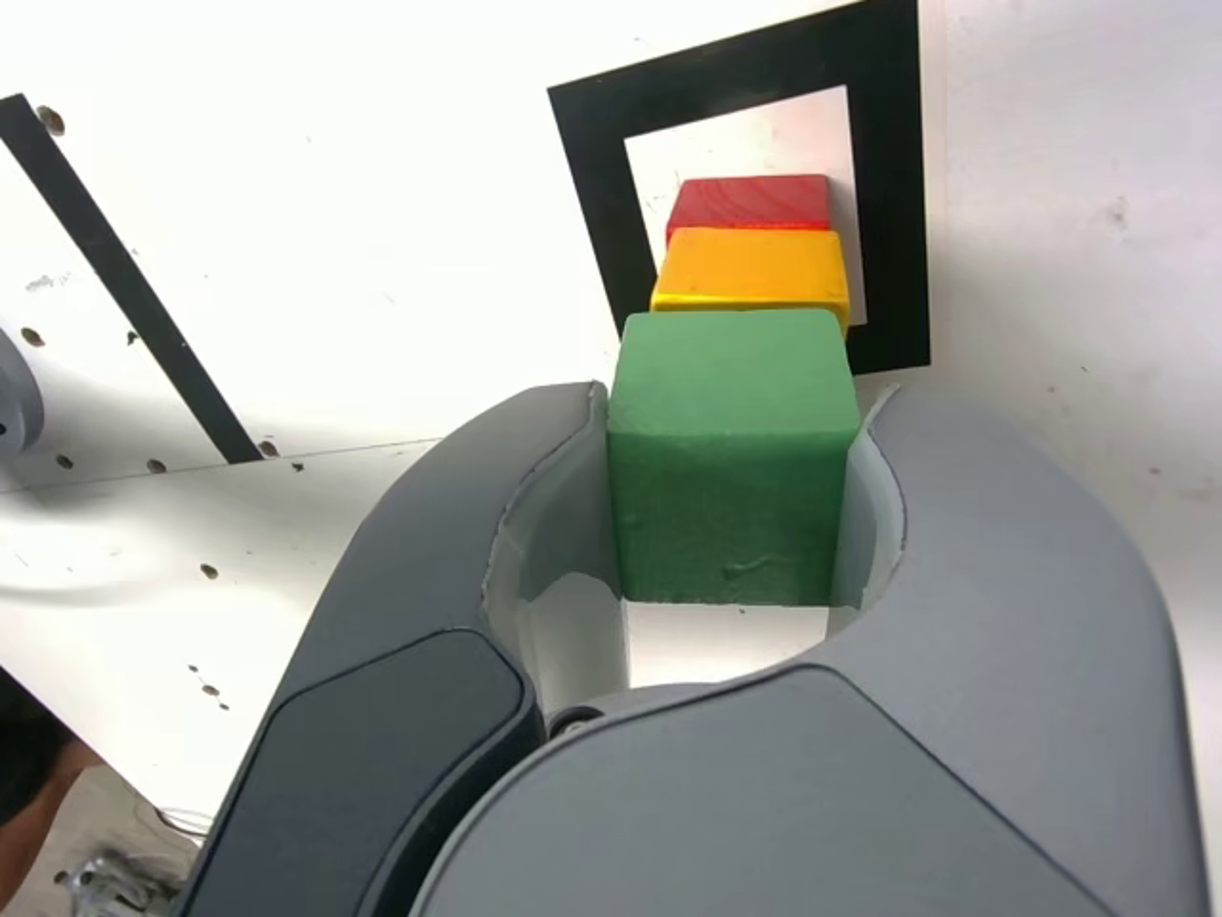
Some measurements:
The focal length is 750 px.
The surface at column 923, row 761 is 188 mm above the table.
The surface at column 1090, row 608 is 171 mm above the table.
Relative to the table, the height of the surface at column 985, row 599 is 170 mm.
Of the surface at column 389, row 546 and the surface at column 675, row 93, the surface at column 675, row 93 is lower.
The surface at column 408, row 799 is 194 mm above the table.
